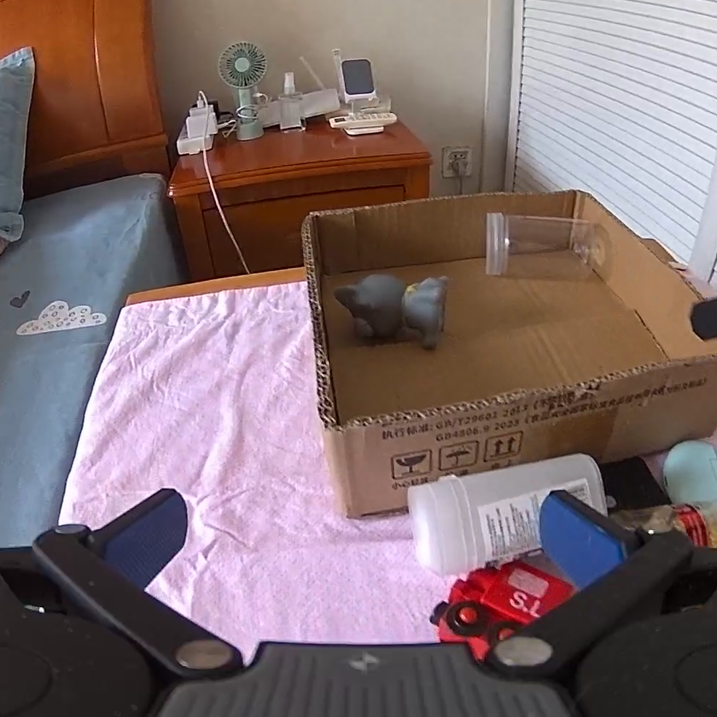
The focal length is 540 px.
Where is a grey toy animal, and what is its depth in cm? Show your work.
Position in the image: (383, 306)
Edges: (339, 301), (444, 313)
Apparent size = √((444 − 339)² + (313 − 301)²) = 106 px
True size ≈ 7.0 cm
Depth = focal length × true size / apparent size = 540 × 7.0 / 106 = 35.7 cm
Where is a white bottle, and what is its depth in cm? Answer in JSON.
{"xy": [469, 522], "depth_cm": 21.8}
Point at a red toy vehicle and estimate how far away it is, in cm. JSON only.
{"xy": [485, 608], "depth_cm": 21.8}
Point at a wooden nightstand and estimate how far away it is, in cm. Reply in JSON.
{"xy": [270, 180], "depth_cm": 89.1}
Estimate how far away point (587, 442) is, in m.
0.274
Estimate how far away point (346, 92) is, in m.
0.988
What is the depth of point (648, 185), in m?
0.796
